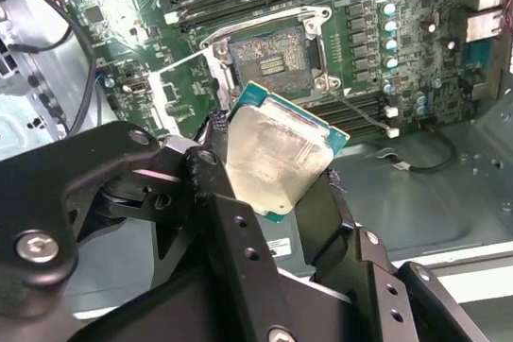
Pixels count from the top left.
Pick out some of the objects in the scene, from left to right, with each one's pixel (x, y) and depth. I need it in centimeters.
black cable: [16, 47], 30.2 cm
black cable: [398, 162], 31.4 cm

